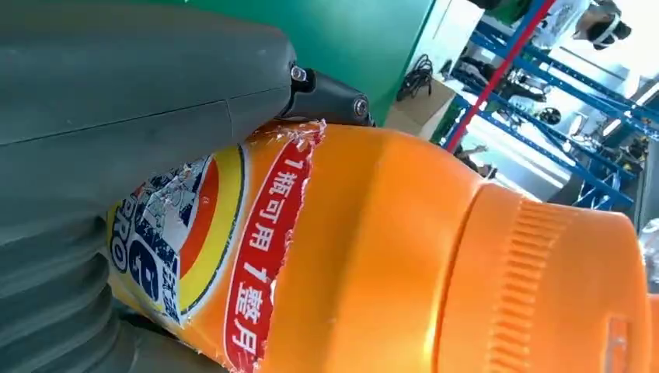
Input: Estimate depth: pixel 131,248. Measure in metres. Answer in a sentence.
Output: Looking through the camera, pixel 131,248 is about 0.107 metres away.
